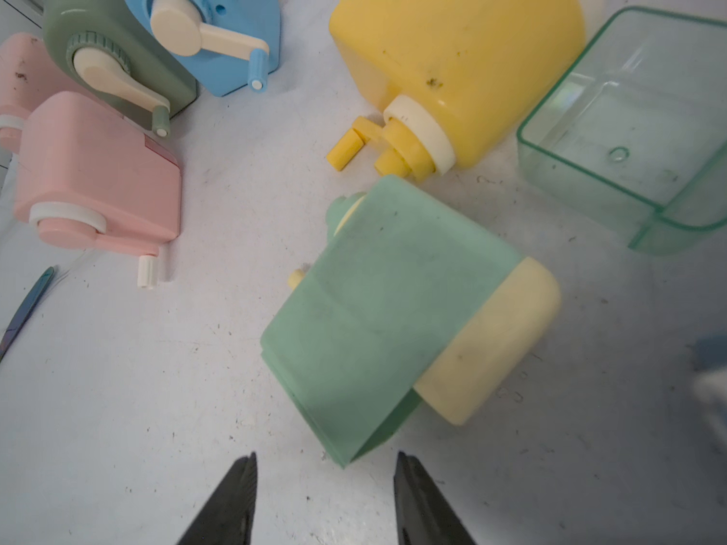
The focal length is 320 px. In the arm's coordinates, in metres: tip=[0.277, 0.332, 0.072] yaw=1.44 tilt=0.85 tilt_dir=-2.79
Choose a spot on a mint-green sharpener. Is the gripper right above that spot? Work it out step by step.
Mint-green sharpener: at (382, 309)
Going straight down, the gripper lands at: (386, 444)
Error right in the image ~ 0.018 m
Error up in the image ~ 0.044 m
Image right, in the arm's axes = (cos(yaw), sin(yaw)) = (cos(1.44), sin(1.44)) = (0.130, 0.991)
Image up, in the arm's axes = (-sin(yaw), cos(yaw)) = (-0.991, 0.130)
Move = error right * image right + error up * image up = 0.018 * (0.130, 0.991) + 0.044 * (-0.991, 0.130) = (-0.041, 0.024) m
Target = tip + move = (0.277, 0.332) + (-0.041, 0.024) = (0.236, 0.356) m
Length of the move = sqrt((-0.041)**2 + 0.024**2) = 0.048 m
Lined up (within 0.02 m)? 0.048 >= 0.02, so no
